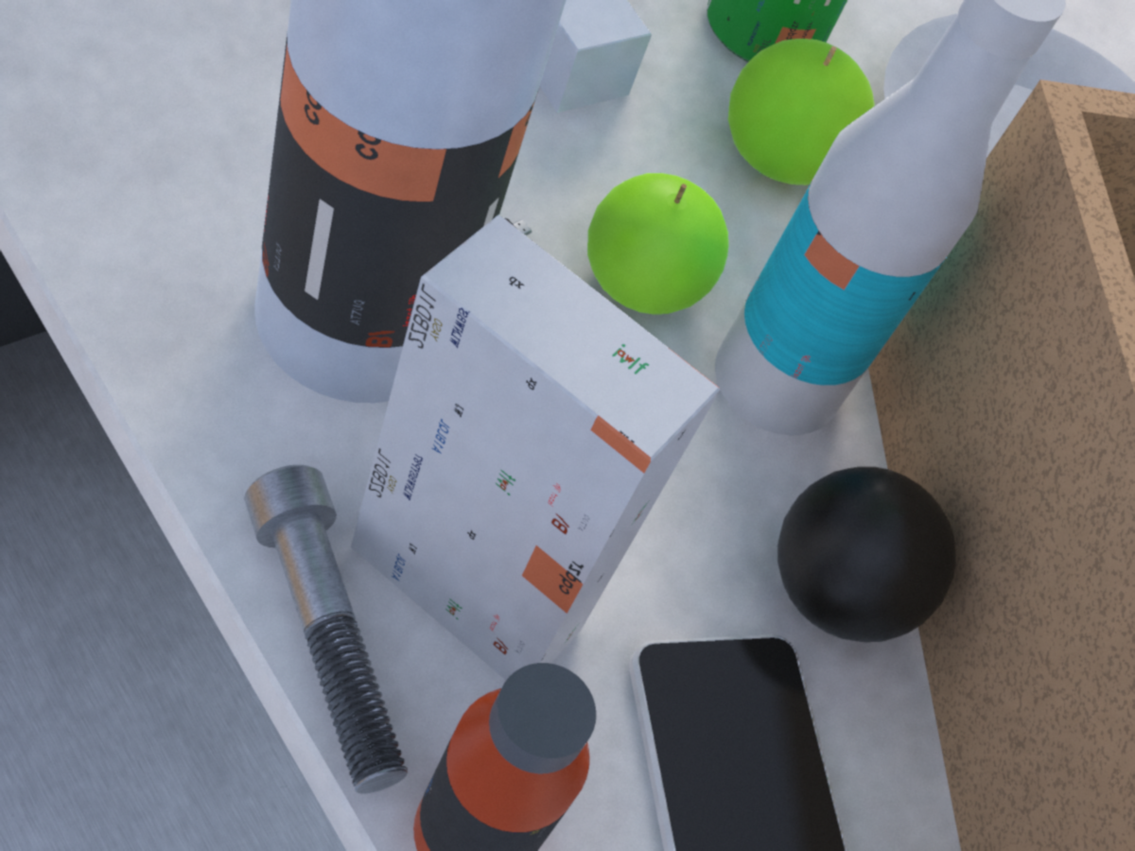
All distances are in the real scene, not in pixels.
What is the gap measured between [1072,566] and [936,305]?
0.505 feet

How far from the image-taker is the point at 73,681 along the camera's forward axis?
131.7 centimetres

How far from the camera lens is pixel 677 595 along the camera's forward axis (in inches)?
24.30

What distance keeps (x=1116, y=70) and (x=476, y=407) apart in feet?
1.730

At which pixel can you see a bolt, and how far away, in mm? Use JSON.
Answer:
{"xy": [326, 618], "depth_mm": 549}

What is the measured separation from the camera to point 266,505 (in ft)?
1.853

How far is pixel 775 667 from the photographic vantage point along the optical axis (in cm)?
60.1

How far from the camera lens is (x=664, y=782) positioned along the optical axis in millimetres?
563

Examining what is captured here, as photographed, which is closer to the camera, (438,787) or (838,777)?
(438,787)

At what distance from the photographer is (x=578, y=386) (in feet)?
1.457

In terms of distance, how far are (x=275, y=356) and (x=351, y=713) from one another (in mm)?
165

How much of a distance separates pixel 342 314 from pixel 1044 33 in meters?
0.269

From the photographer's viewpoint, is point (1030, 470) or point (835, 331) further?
point (835, 331)

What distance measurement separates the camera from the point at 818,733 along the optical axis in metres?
0.599

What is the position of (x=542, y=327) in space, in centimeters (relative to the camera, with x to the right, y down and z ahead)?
(-0.7, -2.9, 45.2)

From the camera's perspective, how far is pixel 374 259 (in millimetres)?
552

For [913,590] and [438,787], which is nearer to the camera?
[438,787]

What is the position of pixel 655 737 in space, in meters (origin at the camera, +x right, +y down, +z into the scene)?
(0.033, 0.117, 0.572)
